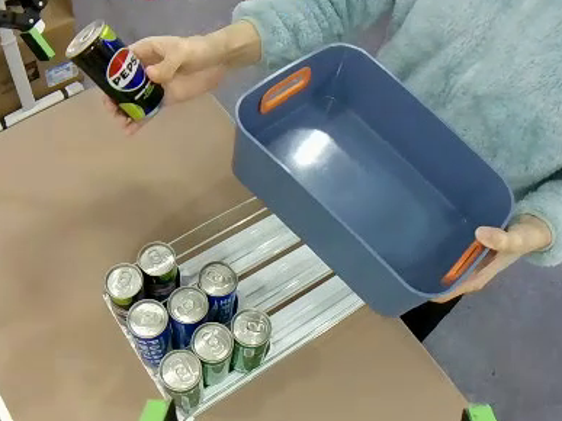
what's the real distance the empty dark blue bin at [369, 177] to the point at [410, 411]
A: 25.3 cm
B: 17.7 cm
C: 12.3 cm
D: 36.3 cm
D
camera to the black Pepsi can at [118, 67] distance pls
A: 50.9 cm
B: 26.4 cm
A
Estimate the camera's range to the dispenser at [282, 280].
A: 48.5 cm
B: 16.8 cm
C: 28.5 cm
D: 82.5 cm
D
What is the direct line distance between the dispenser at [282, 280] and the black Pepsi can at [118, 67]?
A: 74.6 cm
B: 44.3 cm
B
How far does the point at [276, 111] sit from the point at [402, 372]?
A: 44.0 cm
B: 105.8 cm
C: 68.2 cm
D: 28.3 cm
A
